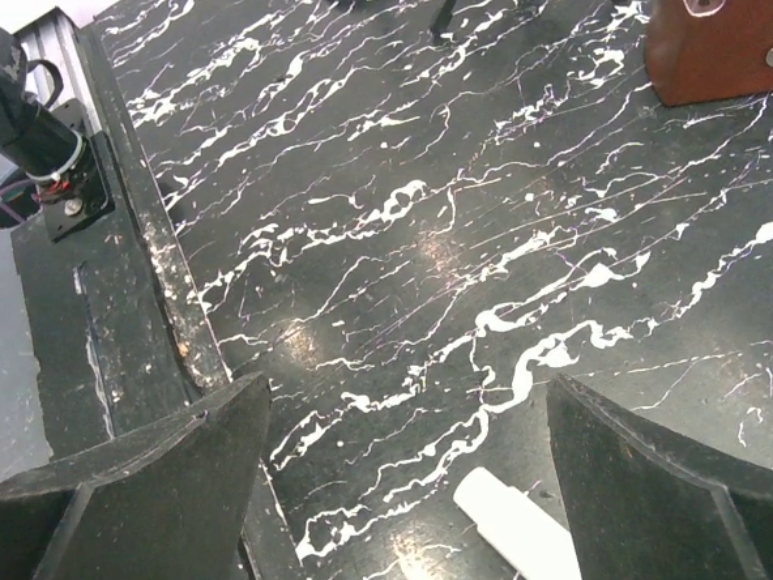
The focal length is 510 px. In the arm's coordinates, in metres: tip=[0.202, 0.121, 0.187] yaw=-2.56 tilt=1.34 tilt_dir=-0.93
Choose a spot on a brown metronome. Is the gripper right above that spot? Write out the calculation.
Brown metronome: pixel (710, 48)
Going straight down, the gripper lands at: (474, 477)
Offset right in the picture ≈ 0.174 m
Offset up in the picture ≈ 0.258 m
Picture right, in the arm's axes = (cos(yaw), sin(yaw)) = (cos(-2.56), sin(-2.56)) = (-0.836, -0.549)
Picture up, in the arm's axes = (-sin(yaw), cos(yaw)) = (0.549, -0.836)
Move = offset right × picture right + offset up × picture up = 0.174 × (-0.836, -0.549) + 0.258 × (0.549, -0.836) = (-0.004, -0.311) m
Goal = tip + move = (0.202, 0.121) + (-0.004, -0.311) = (0.198, -0.190) m
Distance to move = √((-0.004)² + (-0.311)²) = 0.311 m
Lined up (within 0.02 m)? 0.311 ≥ 0.02, so no
